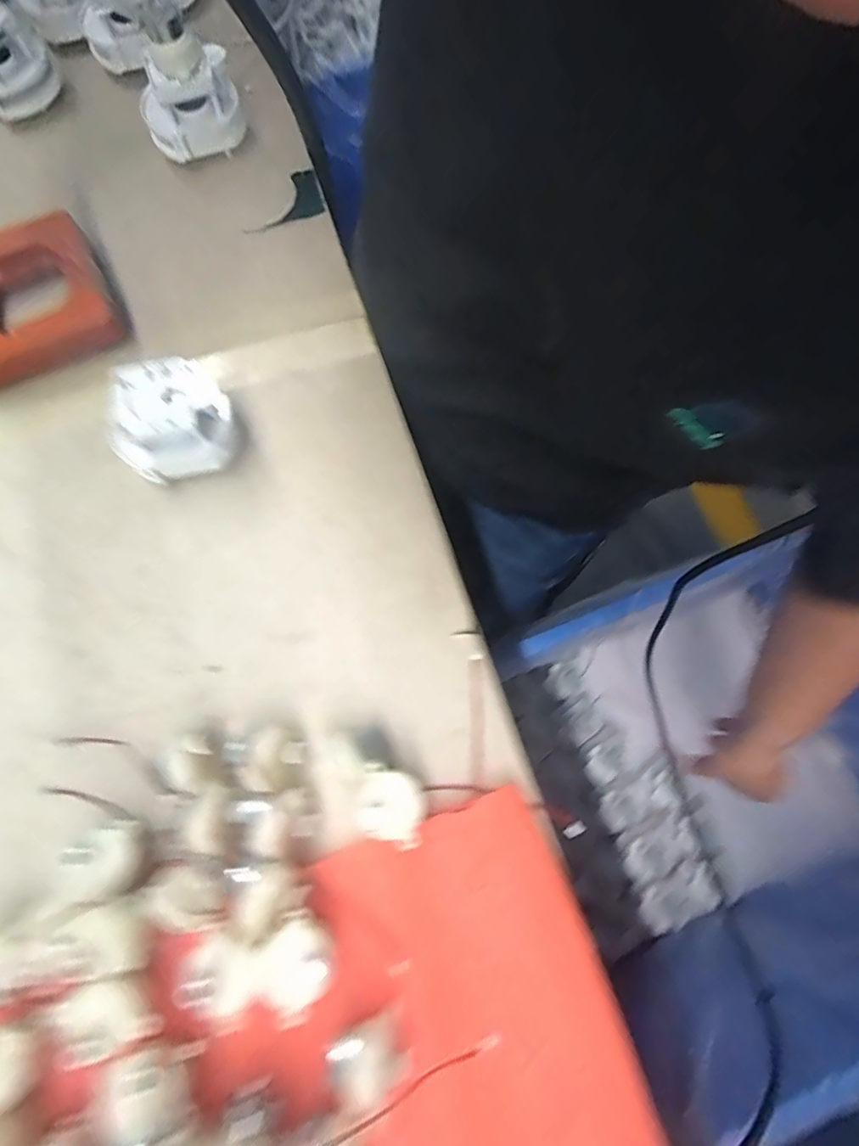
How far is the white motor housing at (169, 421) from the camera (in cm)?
30.8
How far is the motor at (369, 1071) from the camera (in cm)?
22.3
